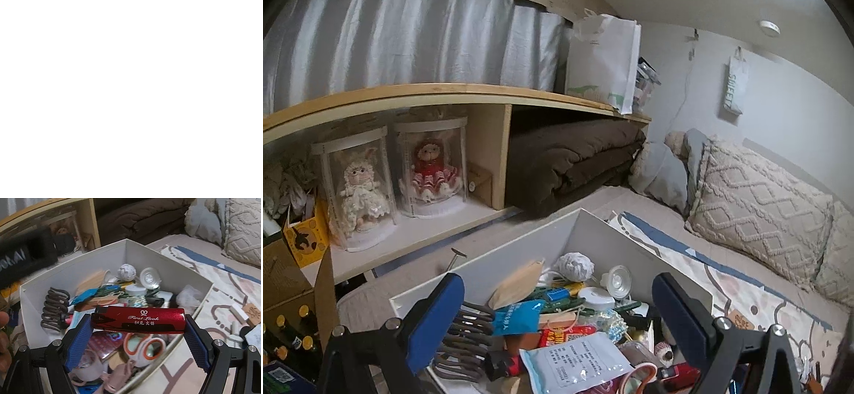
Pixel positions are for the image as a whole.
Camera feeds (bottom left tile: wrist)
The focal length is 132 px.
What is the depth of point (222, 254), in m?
0.613
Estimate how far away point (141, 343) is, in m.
0.185
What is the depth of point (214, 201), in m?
0.664
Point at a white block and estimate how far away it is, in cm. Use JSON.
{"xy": [238, 312], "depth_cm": 27.3}
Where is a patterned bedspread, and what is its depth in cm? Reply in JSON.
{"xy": [232, 288], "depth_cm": 35.7}
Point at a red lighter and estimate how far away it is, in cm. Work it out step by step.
Pixel: (139, 319)
Endpoints: (138, 333), (139, 307)
Span in the image = sqrt((139 - 138)^2 + (333 - 307)^2) = 26 px
Physical span ≈ 2.1 cm
Depth = focal length * physical span / span in the image = 132 * 2.1 / 26 = 10.7 cm
